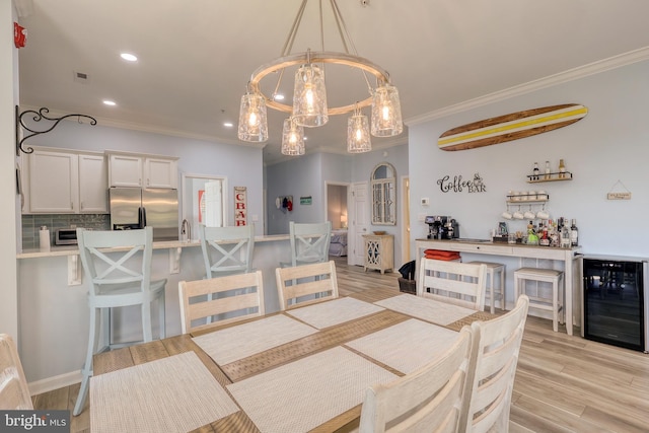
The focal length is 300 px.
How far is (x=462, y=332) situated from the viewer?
75 cm

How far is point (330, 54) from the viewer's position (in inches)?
52.5

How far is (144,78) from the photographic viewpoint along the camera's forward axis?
3283mm

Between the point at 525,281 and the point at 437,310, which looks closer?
the point at 437,310

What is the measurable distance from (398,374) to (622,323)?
314 cm

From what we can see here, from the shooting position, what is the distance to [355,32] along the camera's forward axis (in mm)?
2523

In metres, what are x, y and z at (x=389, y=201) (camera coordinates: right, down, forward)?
(1.41, -0.33, 6.46)

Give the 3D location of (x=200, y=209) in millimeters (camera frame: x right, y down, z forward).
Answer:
(-2634, -151, 6336)

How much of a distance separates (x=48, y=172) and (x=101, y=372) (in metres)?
4.41

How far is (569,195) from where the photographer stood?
3385 millimetres

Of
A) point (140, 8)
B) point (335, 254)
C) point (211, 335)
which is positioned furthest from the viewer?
point (335, 254)

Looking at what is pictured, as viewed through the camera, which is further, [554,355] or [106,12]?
[554,355]

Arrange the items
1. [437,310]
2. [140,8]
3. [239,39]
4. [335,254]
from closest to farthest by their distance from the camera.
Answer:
[437,310] < [140,8] < [239,39] < [335,254]

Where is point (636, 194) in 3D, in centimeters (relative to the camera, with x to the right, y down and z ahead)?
(310, -22, 297)

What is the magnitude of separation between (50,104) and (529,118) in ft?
20.5

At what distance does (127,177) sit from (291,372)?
15.3ft

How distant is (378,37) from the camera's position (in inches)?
102

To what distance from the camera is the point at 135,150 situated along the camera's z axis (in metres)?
4.87

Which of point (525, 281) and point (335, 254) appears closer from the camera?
point (525, 281)

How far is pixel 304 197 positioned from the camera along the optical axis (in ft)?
24.4

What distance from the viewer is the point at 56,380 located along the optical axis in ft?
7.15

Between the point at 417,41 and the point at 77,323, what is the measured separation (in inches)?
141

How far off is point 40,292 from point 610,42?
5.13 metres
